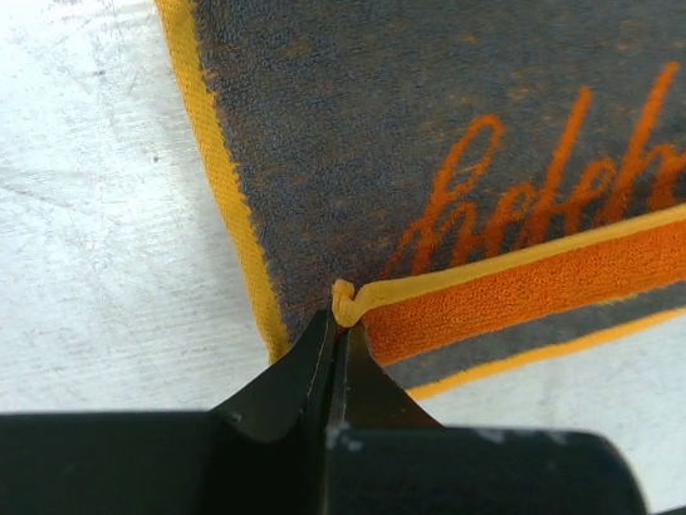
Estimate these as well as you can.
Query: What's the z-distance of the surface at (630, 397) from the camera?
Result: 22.4 centimetres, roughly.
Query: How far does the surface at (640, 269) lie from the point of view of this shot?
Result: Approximately 17.9 centimetres.
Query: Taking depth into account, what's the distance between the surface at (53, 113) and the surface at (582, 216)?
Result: ~17.2 centimetres
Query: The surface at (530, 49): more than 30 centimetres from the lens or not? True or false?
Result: false
